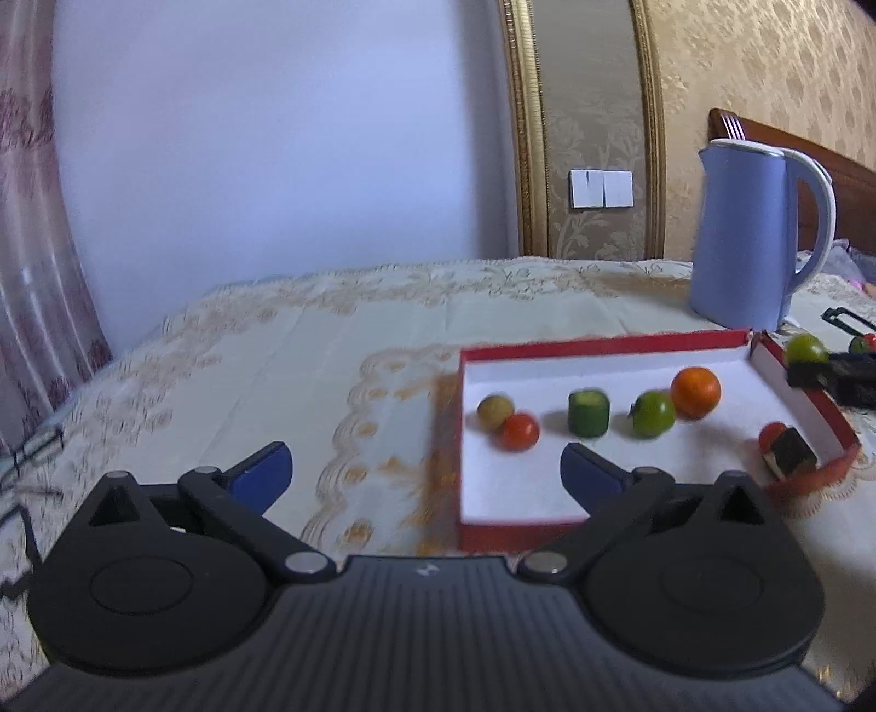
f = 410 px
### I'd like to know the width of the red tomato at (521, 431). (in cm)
2.7

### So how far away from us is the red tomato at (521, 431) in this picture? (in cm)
27.1

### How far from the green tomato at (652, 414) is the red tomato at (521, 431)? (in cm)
9.7

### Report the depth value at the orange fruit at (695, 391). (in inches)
10.5

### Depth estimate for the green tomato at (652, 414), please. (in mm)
257

